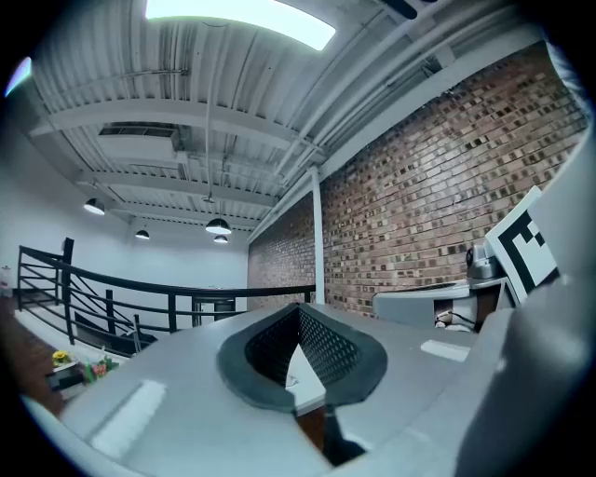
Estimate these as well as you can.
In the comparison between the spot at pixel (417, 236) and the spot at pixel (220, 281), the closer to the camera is the spot at pixel (417, 236).
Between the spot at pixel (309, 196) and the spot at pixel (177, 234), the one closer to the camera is the spot at pixel (309, 196).
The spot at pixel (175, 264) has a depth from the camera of 4.37 meters.
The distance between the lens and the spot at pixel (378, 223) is 1.13 meters.
